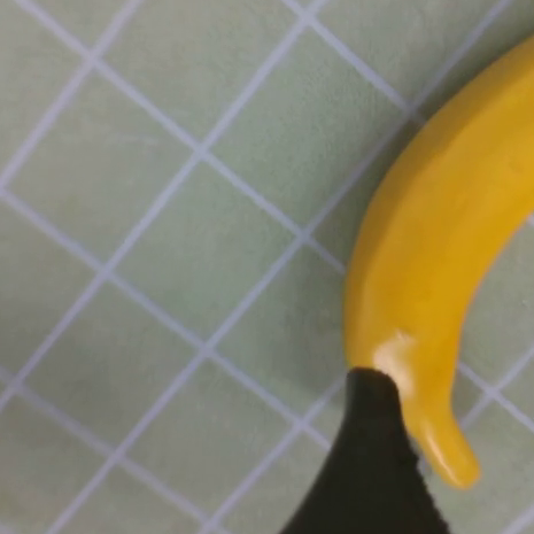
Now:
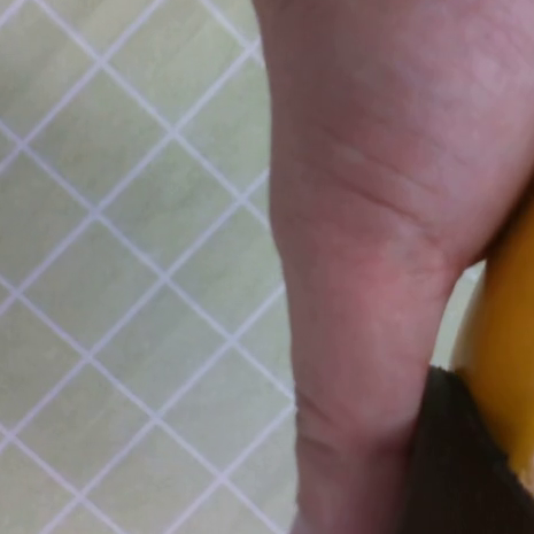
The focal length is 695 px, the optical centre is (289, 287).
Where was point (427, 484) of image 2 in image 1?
on the gripper
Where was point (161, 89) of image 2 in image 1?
out of view
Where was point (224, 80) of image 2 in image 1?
out of view
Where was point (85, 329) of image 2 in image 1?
out of view
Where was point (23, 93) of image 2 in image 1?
out of view
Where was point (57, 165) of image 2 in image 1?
out of view
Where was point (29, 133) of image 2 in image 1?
out of view
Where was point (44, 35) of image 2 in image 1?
out of view
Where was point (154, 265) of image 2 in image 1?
out of view
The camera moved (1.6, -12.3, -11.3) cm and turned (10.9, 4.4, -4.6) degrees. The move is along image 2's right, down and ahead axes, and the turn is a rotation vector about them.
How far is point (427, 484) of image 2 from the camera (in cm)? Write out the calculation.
Match in image 1: it moves with the camera, so can't triangulate
Depth by eye ≈ 7.6 cm
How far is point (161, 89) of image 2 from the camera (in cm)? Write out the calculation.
Match in image 1: out of view, so can't triangulate
Depth by eye ≈ 30.4 cm
